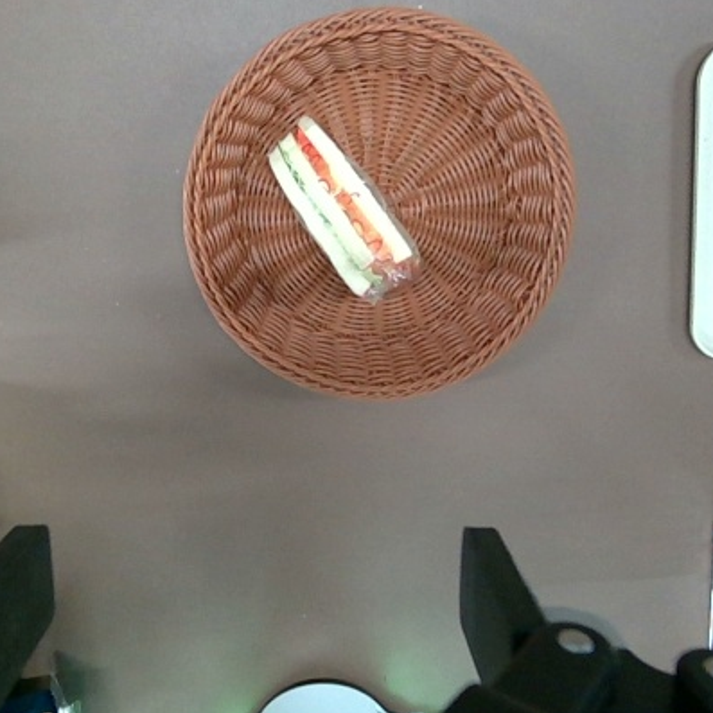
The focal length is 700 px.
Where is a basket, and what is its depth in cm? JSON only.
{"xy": [426, 103], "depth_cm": 53.9}
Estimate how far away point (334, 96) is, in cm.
53.7
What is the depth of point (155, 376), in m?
0.62
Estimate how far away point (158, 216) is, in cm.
57.8
